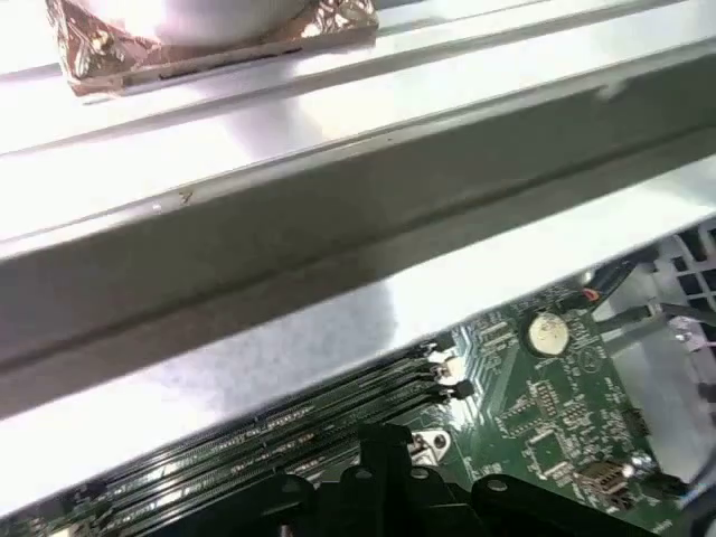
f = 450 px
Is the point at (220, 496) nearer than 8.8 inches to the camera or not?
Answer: Yes
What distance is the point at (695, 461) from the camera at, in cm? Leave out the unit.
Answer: 22.9
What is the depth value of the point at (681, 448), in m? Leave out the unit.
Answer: 0.229
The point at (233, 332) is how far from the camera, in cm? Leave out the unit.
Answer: 3.8
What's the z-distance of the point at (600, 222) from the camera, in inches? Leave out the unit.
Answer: 1.9
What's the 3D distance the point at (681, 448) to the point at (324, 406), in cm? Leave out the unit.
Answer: 19.2
